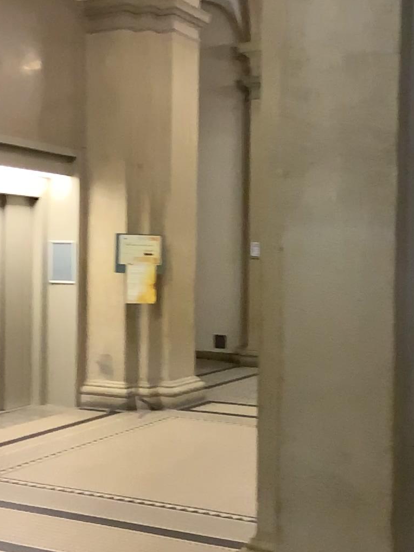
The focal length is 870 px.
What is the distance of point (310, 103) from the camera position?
12.2 feet

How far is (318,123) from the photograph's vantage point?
12.1 ft

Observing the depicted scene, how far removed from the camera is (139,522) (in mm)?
4981

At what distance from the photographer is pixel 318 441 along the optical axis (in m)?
3.71

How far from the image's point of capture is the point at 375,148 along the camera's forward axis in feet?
11.7

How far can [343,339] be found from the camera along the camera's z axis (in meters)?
3.64

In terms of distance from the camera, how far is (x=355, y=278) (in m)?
3.61

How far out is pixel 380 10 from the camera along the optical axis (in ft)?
11.6

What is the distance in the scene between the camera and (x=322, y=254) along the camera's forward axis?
12.1 ft
